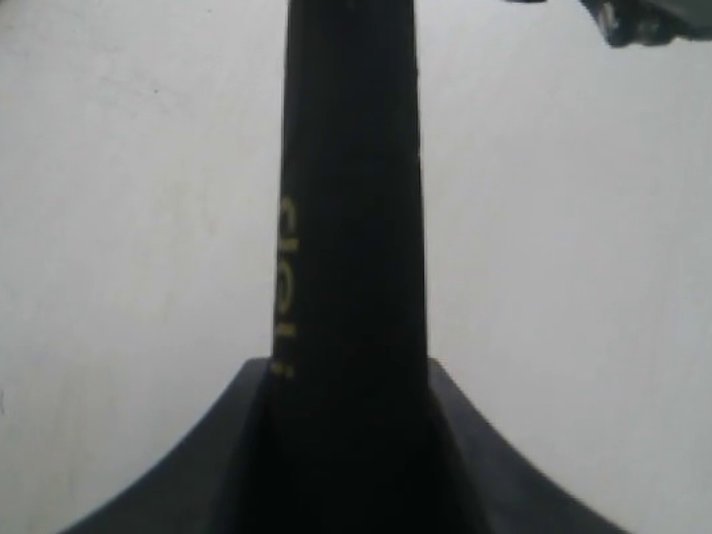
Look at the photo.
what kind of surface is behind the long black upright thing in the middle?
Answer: a pale, whitish surface
What's the range from the camera to the black handle located at (349, 207) (meters)? Format: JSON
Answer: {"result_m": 0.089}
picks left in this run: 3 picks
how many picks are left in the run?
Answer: 3 picks
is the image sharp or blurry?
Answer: blurry, soft focus
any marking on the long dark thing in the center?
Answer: Yes, there's yellowish lettering running along its left edge.
